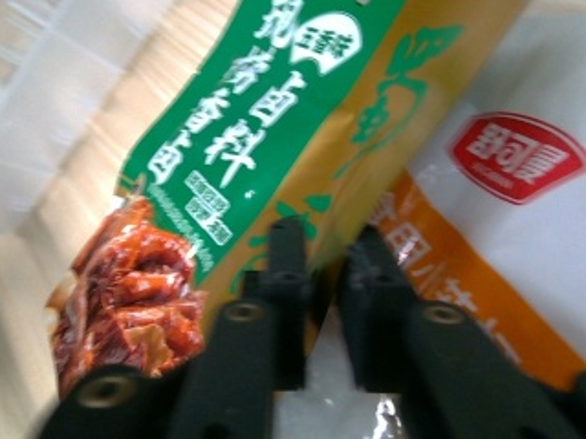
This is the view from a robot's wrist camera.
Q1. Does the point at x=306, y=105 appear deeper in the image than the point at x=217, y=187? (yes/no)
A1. No.

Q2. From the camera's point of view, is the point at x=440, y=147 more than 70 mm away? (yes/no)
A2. Yes.

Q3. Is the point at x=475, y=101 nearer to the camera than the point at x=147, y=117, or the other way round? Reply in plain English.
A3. Between the point at x=475, y=101 and the point at x=147, y=117, the nearer to the camera turns out to be the point at x=475, y=101.

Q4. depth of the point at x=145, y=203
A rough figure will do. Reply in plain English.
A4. Looking through the camera, the point at x=145, y=203 is about 175 mm away.

